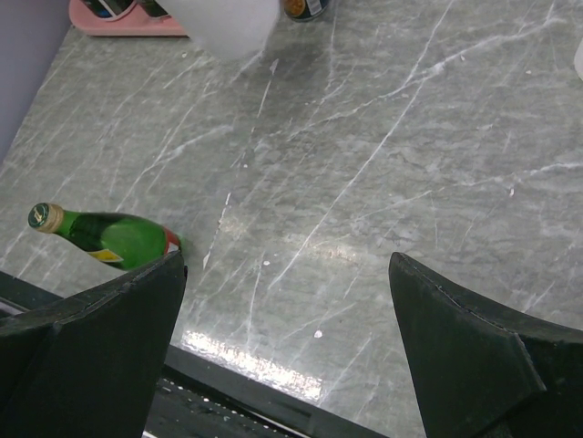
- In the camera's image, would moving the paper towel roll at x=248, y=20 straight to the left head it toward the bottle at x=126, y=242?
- Yes.
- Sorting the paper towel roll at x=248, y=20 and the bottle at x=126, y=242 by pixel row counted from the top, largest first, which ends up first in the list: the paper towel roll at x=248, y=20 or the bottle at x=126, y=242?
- The bottle.
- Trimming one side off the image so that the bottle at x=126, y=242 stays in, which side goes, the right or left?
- Right.
